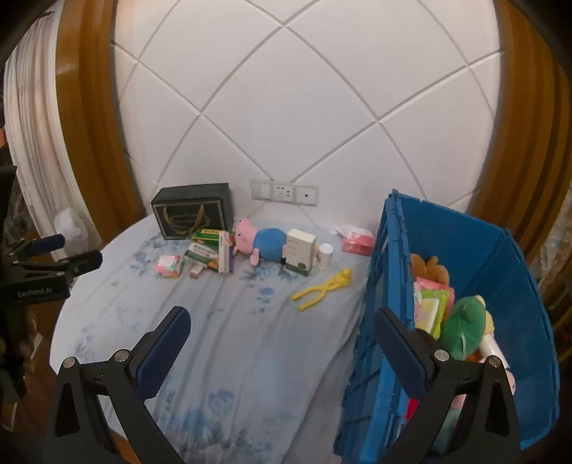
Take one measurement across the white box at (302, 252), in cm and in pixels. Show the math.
True size ≈ 8.4 cm
Opposite edges: (286, 251), (314, 253)
Size in pixels = √((314 - 286)² + (253 - 251)²) = 28 px
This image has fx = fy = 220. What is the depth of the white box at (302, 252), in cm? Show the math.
Depth = focal length · true size / size in pixels = 220 · 8.4 / 28 = 66.0 cm
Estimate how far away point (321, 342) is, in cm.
50.7
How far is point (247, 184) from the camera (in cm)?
81.2
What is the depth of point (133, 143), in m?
0.768
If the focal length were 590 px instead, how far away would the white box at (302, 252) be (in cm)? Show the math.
Depth = focal length · true size / size in pixels = 590 · 8.4 / 28 = 177.0 cm
